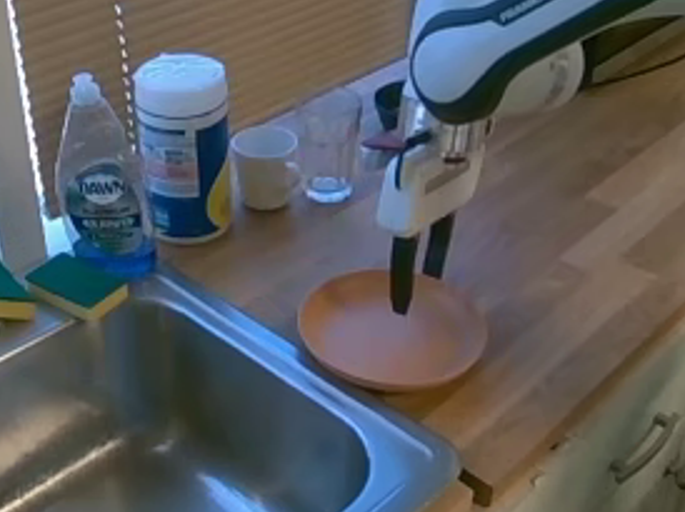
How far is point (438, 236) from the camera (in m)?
1.107
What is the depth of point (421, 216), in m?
0.995
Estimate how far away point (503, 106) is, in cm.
88.4
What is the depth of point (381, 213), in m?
0.980
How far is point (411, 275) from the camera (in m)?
1.029
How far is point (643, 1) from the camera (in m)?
0.767
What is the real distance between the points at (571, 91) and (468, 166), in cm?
18.6
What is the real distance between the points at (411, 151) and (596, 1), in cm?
25.1
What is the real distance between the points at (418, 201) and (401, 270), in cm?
9.0
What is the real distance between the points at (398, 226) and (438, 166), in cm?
8.2
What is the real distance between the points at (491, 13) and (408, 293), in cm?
32.6
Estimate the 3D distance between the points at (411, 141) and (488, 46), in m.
0.155
